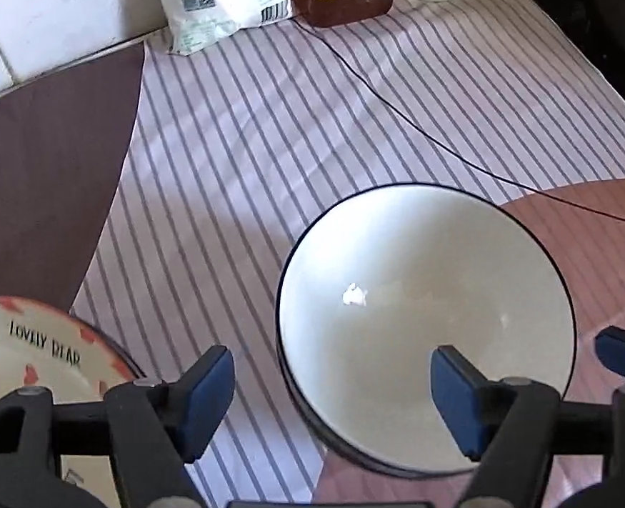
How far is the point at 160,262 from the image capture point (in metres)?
0.317

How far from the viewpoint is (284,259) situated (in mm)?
317

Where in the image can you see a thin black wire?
(449, 150)

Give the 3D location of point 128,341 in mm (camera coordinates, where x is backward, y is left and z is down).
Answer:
(-296, 107, 51)

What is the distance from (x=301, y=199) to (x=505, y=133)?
156 mm

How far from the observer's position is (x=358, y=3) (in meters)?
0.388

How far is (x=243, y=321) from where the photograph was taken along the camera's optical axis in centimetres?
30.2

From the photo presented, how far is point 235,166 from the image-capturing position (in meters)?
0.345

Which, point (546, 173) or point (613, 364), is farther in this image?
point (546, 173)

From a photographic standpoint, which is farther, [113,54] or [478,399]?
[113,54]

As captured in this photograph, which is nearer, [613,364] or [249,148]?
[613,364]

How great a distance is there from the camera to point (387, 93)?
37.3 centimetres

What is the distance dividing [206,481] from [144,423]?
0.204m

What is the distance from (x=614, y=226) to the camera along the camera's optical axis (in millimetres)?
327

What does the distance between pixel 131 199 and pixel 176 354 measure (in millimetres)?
110

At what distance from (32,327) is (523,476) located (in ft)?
0.853

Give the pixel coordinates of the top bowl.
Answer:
(423, 321)

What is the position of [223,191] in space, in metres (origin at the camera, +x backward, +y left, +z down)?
(-0.337, 0.057, -0.040)

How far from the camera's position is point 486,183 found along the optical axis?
34.1 centimetres
